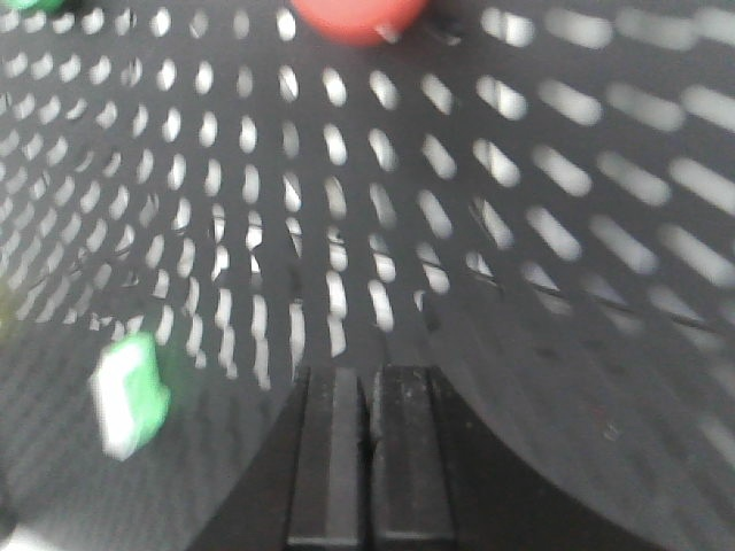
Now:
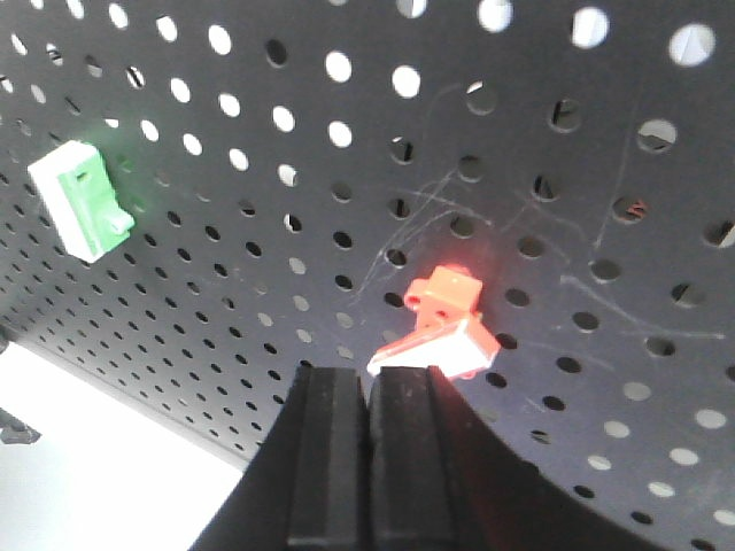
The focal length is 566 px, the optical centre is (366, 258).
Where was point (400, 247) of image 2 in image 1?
hidden
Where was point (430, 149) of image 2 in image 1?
[395, 355]
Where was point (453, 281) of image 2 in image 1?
hidden
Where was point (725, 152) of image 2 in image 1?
[595, 359]
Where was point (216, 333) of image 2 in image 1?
hidden
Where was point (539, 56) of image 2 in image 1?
[462, 294]
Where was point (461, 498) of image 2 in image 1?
on the gripper
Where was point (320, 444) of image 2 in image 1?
on the gripper
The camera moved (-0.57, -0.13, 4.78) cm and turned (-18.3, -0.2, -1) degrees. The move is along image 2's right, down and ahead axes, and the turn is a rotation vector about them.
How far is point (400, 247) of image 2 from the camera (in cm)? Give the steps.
Same point in image 1: hidden, so can't triangulate
Depth: about 16.2 cm
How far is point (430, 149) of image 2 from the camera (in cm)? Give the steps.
Same point in image 1: (395, 355)
Lens distortion: small
With the camera's turn undone = (395, 355) rotated by (18.3, 0.2, 1) degrees = (397, 173)
Shift in x = 397 - 430 = -33 px
Pixels from centre = 397 - 366 = 31 px
Depth = (focal length * move right - pixels from centre * move ahead) / shift = (566 * (-0.57) - 31 * 4.78) / (-33) = (-322.62 - 148.18) / (-33) = -470.8 / (-33) = 14.3 cm
